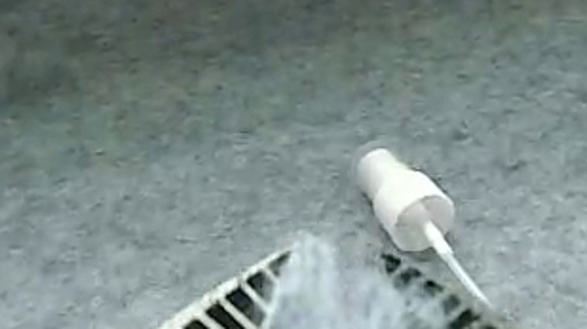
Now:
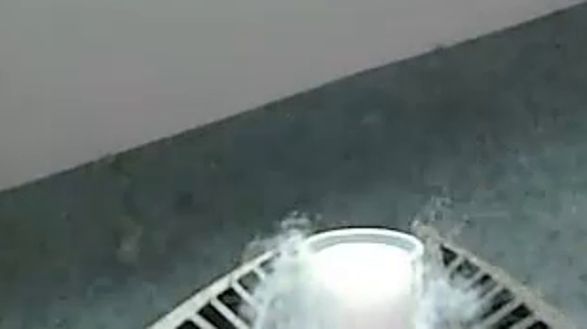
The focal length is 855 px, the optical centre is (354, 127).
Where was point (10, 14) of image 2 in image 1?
out of view
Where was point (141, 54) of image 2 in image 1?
out of view
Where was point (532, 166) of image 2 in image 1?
[554, 28]
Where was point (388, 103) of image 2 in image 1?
out of view
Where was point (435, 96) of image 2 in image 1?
out of view
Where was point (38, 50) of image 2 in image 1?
out of view
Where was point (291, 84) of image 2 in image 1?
out of view
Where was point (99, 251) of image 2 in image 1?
out of view
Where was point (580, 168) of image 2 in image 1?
out of view
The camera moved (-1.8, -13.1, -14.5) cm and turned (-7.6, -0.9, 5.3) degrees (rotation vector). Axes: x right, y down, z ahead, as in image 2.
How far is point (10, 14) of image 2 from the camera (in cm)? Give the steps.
In image 1: out of view, so can't triangulate
Depth: about 49.0 cm
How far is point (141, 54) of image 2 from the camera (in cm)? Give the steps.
In image 1: out of view, so can't triangulate
Depth: about 53.8 cm
